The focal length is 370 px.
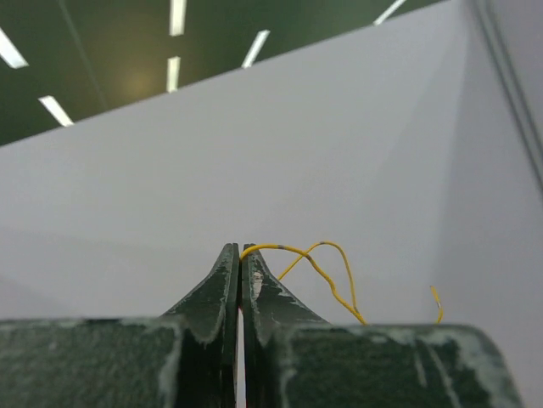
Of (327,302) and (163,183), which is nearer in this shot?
(163,183)

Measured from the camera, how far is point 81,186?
611 millimetres

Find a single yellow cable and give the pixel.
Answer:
(316,268)

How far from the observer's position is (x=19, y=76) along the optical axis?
136.8cm

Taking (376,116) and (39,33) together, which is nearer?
(376,116)

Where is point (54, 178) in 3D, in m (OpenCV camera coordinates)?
(-0.370, -0.043, 0.600)

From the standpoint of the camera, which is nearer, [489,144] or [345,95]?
[345,95]

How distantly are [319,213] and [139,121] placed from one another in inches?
14.86

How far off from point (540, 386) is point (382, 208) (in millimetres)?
536

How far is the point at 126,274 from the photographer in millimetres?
620

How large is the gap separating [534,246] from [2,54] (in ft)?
5.966

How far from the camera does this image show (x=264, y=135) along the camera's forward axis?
27.68 inches

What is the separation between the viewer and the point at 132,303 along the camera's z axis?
2.034ft

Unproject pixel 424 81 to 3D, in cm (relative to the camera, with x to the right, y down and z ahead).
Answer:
(32.6, -26.2, 80.4)

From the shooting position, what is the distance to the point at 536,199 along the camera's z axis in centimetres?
85.9

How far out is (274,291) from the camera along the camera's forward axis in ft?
0.311

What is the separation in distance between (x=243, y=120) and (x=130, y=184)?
23.9 cm

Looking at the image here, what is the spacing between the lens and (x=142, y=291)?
0.625m
